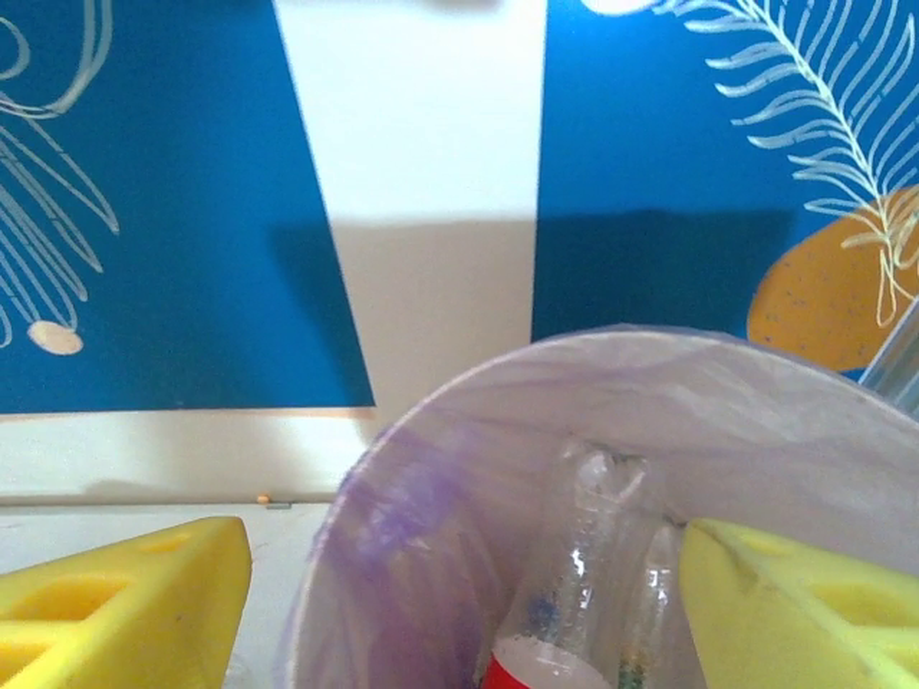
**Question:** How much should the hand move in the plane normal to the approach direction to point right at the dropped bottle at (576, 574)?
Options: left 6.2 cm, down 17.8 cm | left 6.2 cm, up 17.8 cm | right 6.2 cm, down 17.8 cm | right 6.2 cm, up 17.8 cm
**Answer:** right 6.2 cm, down 17.8 cm

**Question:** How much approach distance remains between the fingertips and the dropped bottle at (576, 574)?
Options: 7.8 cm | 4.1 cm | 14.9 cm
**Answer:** 14.9 cm

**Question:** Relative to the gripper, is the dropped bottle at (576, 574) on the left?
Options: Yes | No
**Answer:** No

